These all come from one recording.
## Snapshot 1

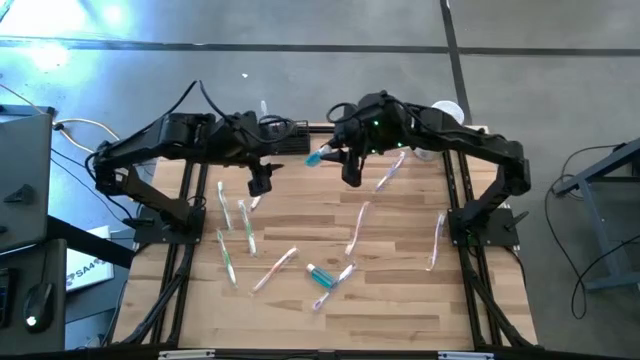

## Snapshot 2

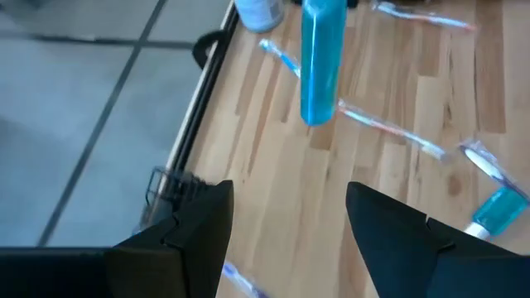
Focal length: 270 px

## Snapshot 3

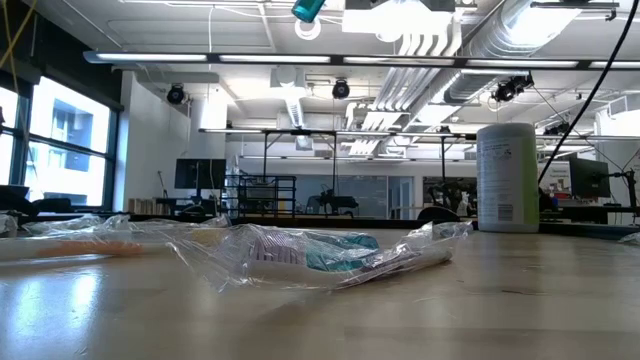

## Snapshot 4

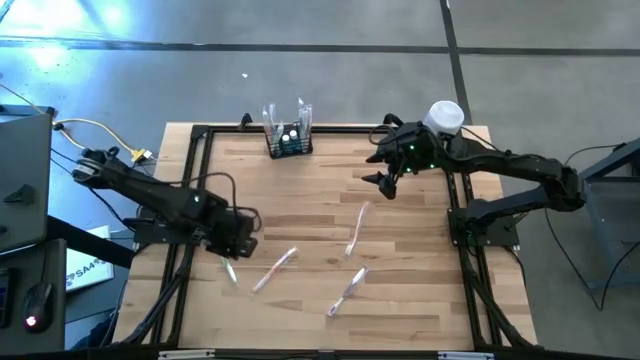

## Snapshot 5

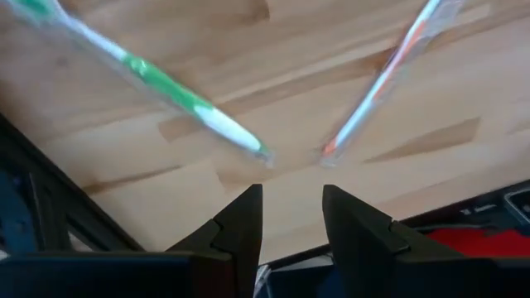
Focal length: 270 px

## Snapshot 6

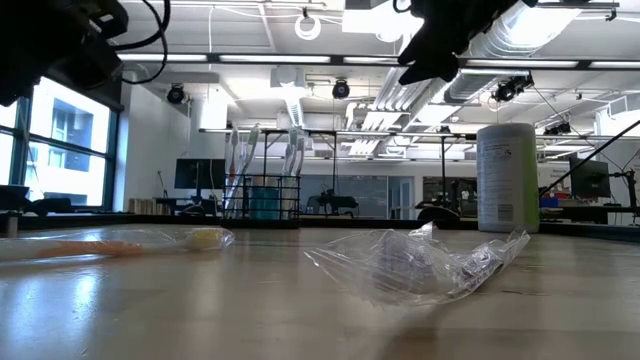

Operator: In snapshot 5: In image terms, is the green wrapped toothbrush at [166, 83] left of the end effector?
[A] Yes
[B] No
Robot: A
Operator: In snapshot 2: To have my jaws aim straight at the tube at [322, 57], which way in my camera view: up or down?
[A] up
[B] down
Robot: A
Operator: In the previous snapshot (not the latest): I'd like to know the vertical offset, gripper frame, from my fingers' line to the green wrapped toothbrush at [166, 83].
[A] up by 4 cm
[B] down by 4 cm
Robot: A
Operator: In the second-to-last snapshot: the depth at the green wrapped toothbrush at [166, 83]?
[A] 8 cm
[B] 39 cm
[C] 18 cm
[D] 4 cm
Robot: C
